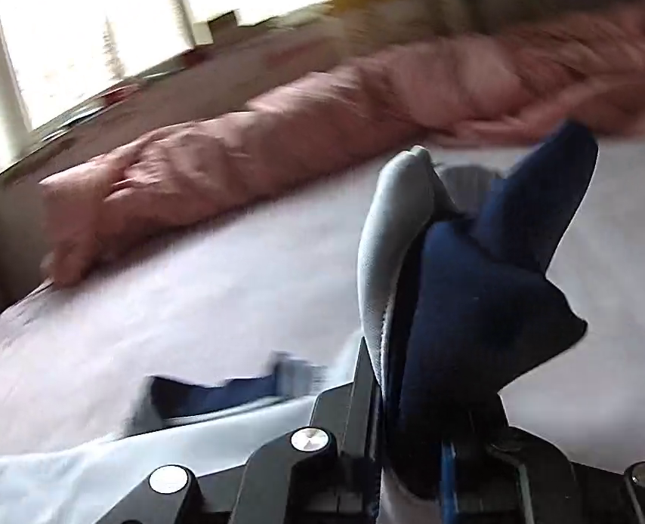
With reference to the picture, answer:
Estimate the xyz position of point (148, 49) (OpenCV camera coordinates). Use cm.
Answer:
(-58.8, -66.1, 131.3)

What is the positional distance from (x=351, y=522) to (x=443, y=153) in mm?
805

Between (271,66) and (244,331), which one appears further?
(271,66)

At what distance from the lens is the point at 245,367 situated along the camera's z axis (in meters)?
0.415

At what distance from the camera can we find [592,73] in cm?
60.3

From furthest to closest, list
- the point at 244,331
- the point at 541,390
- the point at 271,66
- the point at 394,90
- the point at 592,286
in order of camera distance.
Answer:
the point at 271,66, the point at 394,90, the point at 244,331, the point at 592,286, the point at 541,390

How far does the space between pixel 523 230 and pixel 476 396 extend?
0.034 meters

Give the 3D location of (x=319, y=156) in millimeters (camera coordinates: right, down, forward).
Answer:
(-8, -212, 927)

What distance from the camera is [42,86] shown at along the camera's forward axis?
1355mm

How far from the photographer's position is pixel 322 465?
0.250 feet

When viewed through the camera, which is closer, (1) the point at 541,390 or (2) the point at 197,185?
(1) the point at 541,390

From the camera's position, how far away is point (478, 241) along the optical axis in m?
0.084

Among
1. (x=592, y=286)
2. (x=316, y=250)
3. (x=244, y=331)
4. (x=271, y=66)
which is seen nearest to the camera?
(x=592, y=286)

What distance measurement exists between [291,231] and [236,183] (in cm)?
27.9

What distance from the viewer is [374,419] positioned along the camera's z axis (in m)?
0.087

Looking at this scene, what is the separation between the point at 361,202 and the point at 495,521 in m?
0.678

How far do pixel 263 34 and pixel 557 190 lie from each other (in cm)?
124.1

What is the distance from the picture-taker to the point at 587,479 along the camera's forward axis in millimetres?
65

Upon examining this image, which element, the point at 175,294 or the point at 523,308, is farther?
the point at 175,294

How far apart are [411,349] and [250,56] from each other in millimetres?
1235

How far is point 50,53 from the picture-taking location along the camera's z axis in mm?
1309

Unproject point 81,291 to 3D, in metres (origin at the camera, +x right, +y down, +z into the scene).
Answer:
(-0.503, 0.066, 0.867)

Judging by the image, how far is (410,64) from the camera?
0.853 metres
